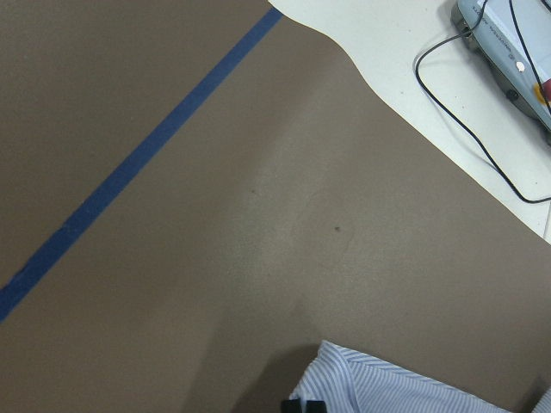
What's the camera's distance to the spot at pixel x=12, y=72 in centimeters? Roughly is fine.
approximately 21 cm
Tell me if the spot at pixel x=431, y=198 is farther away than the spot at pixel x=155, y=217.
yep
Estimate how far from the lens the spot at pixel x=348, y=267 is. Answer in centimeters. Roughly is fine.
approximately 25 cm
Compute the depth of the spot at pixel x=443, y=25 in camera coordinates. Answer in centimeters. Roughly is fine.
approximately 56 cm
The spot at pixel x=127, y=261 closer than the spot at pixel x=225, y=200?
yep
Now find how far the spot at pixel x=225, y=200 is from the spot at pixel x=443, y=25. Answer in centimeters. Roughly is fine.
approximately 49 cm
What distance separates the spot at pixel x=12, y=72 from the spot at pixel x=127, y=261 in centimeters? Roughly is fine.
approximately 12 cm
